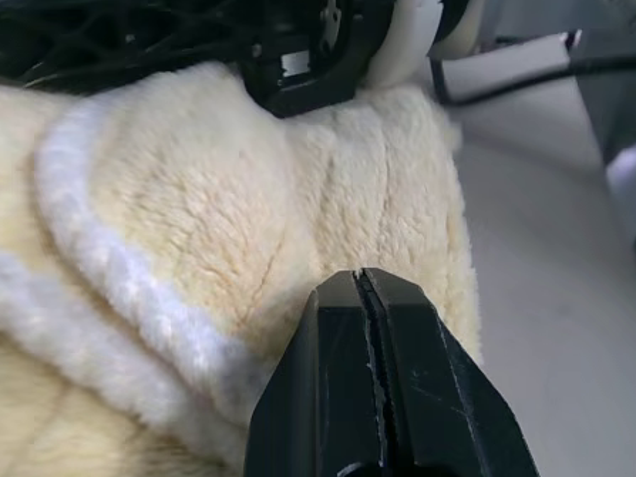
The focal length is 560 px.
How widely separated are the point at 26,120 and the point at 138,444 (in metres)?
0.066

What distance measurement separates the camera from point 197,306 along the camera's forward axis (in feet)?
0.279

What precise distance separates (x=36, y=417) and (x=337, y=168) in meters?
0.078

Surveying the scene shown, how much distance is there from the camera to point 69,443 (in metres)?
0.071

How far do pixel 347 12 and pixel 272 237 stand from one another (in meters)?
0.062

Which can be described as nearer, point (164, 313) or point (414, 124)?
point (164, 313)

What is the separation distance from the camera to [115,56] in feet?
0.383

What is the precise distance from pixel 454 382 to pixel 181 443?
0.037 meters

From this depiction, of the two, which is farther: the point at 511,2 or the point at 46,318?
the point at 511,2

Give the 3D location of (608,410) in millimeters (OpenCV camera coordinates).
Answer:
(68, 40, 130)

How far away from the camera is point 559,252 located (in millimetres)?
174

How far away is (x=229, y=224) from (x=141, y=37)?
5.1cm

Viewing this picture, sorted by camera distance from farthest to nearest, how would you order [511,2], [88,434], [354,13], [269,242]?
1. [511,2]
2. [354,13]
3. [269,242]
4. [88,434]

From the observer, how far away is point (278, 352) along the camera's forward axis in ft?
0.296

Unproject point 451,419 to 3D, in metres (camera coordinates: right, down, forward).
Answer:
(0.015, 0.020, 0.061)

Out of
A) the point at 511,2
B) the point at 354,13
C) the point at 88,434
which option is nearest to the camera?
the point at 88,434

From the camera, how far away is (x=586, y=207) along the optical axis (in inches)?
8.13

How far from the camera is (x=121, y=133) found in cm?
10.6

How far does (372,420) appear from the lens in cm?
6.1

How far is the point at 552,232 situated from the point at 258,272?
0.403 feet

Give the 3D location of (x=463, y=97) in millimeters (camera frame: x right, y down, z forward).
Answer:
(60, -58, 233)

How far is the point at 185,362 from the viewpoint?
78mm
